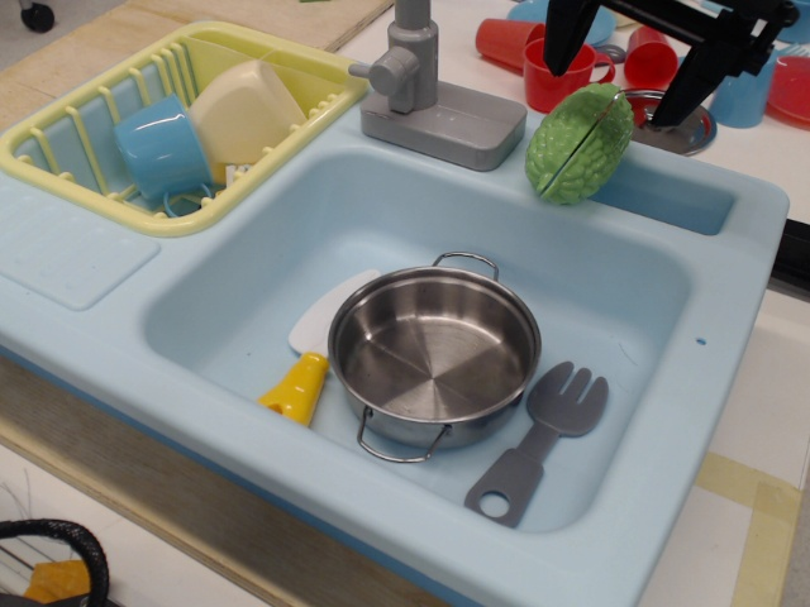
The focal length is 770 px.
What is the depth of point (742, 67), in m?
0.32
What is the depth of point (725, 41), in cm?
30.7
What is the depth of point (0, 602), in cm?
25.7
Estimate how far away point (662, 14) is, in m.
0.32
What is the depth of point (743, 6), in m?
0.29
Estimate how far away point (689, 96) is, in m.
0.33
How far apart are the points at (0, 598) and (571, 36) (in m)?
0.31
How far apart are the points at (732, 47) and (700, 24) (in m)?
0.02
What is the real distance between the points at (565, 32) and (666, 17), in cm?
4.2
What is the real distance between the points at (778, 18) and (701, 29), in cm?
3.0
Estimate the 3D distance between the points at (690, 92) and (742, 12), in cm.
4.0
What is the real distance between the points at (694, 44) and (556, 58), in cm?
5.9
